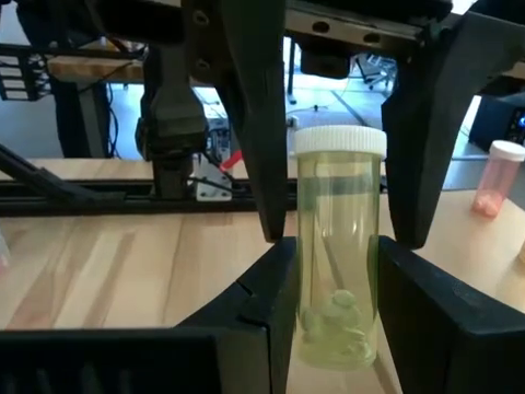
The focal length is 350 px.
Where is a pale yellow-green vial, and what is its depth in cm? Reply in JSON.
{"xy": [339, 151], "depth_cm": 9.5}
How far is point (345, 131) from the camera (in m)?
0.094
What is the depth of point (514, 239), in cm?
27.6
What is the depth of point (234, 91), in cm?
12.5
